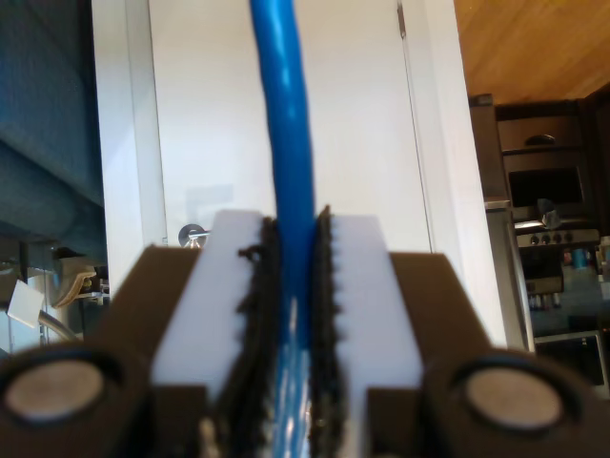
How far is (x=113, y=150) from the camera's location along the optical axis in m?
1.506

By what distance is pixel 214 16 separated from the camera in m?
1.639

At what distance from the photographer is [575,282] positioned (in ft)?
11.667

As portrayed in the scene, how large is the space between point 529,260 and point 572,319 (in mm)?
432

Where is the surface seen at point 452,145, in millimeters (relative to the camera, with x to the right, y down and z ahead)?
(404, -235, 1678)

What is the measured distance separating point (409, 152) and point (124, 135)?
77.7 cm

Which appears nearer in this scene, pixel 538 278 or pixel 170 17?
pixel 170 17

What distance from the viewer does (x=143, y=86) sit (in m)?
1.563

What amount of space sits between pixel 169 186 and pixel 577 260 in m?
2.857

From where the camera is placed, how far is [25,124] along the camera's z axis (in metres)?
1.085

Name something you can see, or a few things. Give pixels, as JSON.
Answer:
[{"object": "cable", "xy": [287, 114]}]

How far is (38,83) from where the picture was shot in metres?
1.150

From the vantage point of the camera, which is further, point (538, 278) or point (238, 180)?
point (538, 278)

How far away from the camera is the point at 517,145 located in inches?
140.22

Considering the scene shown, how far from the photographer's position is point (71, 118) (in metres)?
1.325

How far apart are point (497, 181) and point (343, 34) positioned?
2001 mm

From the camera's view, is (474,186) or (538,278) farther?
(538,278)

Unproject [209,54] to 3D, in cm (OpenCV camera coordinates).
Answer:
(-28.5, -47.7, 161.6)
